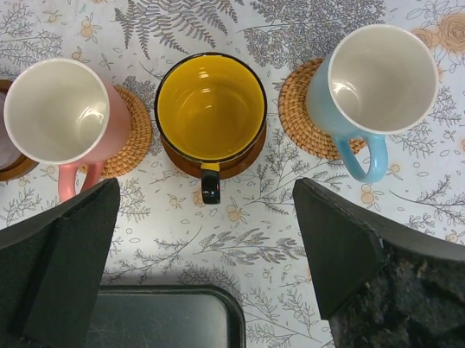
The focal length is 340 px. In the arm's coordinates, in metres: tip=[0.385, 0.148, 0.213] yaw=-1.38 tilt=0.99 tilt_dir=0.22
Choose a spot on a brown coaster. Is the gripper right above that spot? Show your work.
Brown coaster: pixel (309, 138)
Going straight down, the gripper lands at: (214, 185)
Error right in the picture ≈ 0.096 m
Error up in the picture ≈ 0.048 m
Picture right, in the arm's axes = (cos(yaw), sin(yaw)) = (cos(-1.38), sin(-1.38)) = (0.190, -0.982)
Picture up, in the arm's axes = (-sin(yaw), cos(yaw)) = (0.982, 0.190)
Move = error right × picture right + error up × picture up = 0.096 × (0.190, -0.982) + 0.048 × (0.982, 0.190) = (0.065, -0.085) m
Target = tip + move = (0.385, 0.148) + (0.065, -0.085) = (0.450, 0.063) m
Distance to move = √(0.065² + (-0.085)²) = 0.107 m
Lined up (within 0.02 m)? 0.107 ≥ 0.02, so no
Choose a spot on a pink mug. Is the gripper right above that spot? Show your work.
Pink mug: pixel (67, 119)
Going straight down, the gripper lands at: (214, 185)
Error right in the picture ≈ -0.147 m
Error up in the picture ≈ 0.064 m
Picture right, in the arm's axes = (cos(yaw), sin(yaw)) = (cos(-1.38), sin(-1.38)) = (0.190, -0.982)
Picture up, in the arm's axes = (-sin(yaw), cos(yaw)) = (0.982, 0.190)
Move = error right × picture right + error up × picture up = -0.147 × (0.190, -0.982) + 0.064 × (0.982, 0.190) = (0.035, 0.157) m
Target = tip + move = (0.385, 0.148) + (0.035, 0.157) = (0.420, 0.305) m
Distance to move = √(0.035² + 0.157²) = 0.161 m
Lined up (within 0.02 m)? 0.161 ≥ 0.02, so no
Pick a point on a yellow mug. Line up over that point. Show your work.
Yellow mug: pixel (211, 97)
Going straight down, the gripper lands at: (214, 185)
Error right in the picture ≈ -0.006 m
Error up in the picture ≈ 0.090 m
Picture right, in the arm's axes = (cos(yaw), sin(yaw)) = (cos(-1.38), sin(-1.38)) = (0.190, -0.982)
Picture up, in the arm's axes = (-sin(yaw), cos(yaw)) = (0.982, 0.190)
Move = error right × picture right + error up × picture up = -0.006 × (0.190, -0.982) + 0.090 × (0.982, 0.190) = (0.087, 0.023) m
Target = tip + move = (0.385, 0.148) + (0.087, 0.023) = (0.472, 0.171) m
Distance to move = √(0.087² + 0.023²) = 0.090 m
Lined up before moving (within 0.02 m)? 0.090 ≥ 0.02, so no
